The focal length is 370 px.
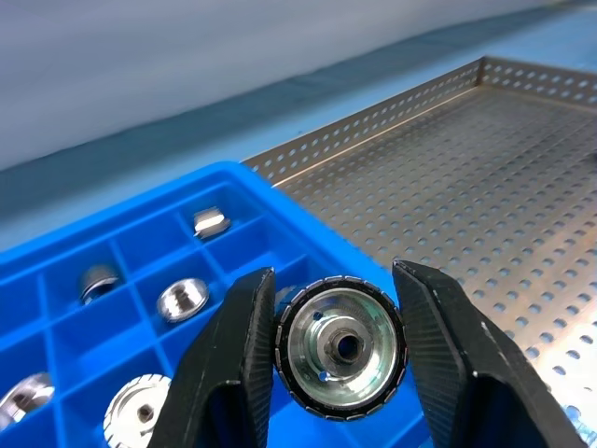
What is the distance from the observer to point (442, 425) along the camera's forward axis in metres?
0.068

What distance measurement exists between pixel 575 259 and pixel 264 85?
0.463 m

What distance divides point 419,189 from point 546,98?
0.255 metres

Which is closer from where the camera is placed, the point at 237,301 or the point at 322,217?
the point at 237,301

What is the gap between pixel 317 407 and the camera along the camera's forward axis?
8.7 cm

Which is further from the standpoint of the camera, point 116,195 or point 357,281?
point 116,195

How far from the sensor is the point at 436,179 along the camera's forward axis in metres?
0.346

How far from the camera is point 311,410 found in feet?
0.287

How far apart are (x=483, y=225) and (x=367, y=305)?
0.790 ft

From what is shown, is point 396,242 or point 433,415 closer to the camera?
point 433,415

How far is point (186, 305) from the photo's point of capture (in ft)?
0.752

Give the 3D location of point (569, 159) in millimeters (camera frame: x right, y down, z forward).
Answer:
(260, -64, 348)

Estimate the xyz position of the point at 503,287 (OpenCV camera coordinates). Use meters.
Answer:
(0.138, 0.042, 0.246)

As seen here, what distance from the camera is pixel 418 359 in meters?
0.080

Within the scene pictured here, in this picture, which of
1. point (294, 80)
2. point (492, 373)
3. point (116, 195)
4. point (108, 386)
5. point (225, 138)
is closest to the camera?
point (492, 373)

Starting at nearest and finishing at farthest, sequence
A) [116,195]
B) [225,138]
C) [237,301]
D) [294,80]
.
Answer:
[237,301] → [116,195] → [225,138] → [294,80]

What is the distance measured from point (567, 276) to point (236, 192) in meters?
0.243

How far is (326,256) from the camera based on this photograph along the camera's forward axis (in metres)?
0.215

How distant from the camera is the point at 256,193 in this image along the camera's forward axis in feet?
0.872

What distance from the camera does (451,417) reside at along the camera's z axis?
0.064 metres

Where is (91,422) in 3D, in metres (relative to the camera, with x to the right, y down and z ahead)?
(-0.109, 0.104, 0.191)

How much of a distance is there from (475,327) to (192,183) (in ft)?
0.826

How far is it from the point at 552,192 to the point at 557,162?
0.179 feet
